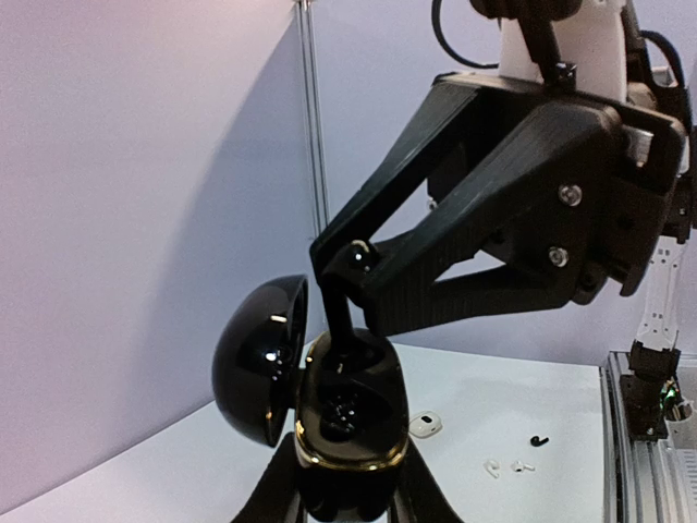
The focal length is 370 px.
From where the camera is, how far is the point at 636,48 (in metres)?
0.116

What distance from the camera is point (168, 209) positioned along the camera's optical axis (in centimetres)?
60.7

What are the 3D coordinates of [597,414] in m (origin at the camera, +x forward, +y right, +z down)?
(0.494, 0.430, 0.270)

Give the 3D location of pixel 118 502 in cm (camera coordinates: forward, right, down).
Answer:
(38.9, -33.2, 36.0)

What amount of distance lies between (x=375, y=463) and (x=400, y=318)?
0.124 feet

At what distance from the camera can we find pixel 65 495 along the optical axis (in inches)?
14.86

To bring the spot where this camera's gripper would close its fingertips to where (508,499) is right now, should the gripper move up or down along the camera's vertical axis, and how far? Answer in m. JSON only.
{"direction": "down", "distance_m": 0.262}

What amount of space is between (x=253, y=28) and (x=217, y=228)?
1.571 ft

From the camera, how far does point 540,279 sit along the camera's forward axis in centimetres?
10.8

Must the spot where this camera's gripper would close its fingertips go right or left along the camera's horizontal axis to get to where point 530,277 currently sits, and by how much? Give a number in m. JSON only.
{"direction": "right", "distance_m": 0.059}

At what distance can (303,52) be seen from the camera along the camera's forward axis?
899 millimetres

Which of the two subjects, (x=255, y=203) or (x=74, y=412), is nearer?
(x=74, y=412)

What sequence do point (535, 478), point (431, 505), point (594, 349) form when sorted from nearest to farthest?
point (431, 505) → point (535, 478) → point (594, 349)

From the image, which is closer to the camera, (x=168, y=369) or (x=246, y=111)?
(x=168, y=369)

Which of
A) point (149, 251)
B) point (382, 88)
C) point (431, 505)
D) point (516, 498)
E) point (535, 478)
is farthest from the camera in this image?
point (382, 88)

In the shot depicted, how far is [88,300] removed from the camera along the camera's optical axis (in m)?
0.481

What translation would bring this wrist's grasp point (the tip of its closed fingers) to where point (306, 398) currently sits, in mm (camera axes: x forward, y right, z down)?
(-13, -9, -20)

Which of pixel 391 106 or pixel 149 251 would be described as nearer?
pixel 149 251

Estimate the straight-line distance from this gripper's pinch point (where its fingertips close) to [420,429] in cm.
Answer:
51.5

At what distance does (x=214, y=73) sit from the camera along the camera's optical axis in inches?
26.24

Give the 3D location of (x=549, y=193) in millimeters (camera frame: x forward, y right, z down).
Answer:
(82, 51, -16)

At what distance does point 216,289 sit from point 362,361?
0.675 meters

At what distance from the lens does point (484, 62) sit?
69.7 centimetres

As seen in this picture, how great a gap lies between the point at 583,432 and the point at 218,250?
29.20 inches

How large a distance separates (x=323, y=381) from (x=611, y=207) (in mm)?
99

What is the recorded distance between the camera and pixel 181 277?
63.7 centimetres

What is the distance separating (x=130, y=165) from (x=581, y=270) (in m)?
0.631
